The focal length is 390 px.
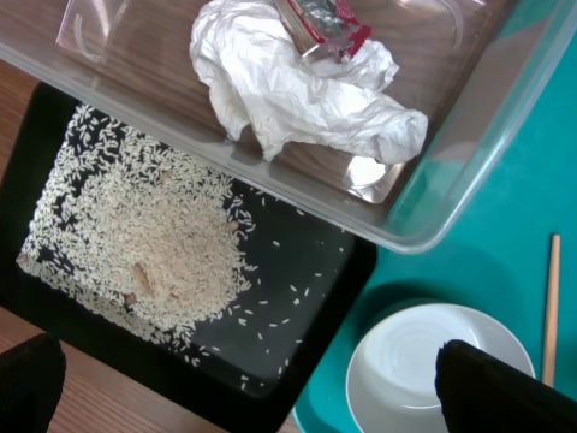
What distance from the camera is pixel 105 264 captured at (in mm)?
319

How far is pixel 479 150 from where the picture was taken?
8.03 inches

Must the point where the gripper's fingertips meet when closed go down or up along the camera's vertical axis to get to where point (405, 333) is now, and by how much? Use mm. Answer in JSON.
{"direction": "down", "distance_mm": 57}

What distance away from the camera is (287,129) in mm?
259

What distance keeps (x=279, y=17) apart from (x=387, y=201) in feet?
0.49

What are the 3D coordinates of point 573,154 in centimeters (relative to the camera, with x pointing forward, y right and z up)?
(28.9, 19.8, 4.3)

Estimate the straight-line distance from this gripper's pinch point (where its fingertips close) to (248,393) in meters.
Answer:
0.27

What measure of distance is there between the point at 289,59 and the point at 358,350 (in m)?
0.21

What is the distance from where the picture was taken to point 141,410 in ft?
1.12

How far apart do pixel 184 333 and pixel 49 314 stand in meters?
0.12

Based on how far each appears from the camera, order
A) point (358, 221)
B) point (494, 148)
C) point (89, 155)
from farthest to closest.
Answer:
1. point (89, 155)
2. point (358, 221)
3. point (494, 148)

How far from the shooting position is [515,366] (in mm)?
278

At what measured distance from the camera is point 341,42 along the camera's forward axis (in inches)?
9.38

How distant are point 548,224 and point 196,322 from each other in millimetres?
279

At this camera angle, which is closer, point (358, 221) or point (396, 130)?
point (358, 221)

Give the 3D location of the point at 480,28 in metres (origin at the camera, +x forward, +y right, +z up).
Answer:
(0.283, 0.133, 0.131)

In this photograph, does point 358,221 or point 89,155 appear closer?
point 358,221

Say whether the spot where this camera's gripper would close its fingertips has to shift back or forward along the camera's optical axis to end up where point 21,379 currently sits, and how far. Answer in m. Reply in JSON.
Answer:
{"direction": "back", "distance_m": 0.022}

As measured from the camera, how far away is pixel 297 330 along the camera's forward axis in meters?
0.32

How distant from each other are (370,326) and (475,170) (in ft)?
0.51

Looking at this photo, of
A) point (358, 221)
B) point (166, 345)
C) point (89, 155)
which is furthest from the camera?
point (166, 345)

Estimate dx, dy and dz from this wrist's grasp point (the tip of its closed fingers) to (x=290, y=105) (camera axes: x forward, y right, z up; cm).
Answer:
(15.1, 1.0, 10.4)

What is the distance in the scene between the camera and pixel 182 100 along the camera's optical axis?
0.30 m

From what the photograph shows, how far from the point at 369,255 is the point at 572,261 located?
14.6 centimetres

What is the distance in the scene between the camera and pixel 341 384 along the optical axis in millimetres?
327

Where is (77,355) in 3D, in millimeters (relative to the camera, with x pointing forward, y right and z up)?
(337, -192, -126)

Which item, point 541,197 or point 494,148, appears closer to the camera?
point 494,148
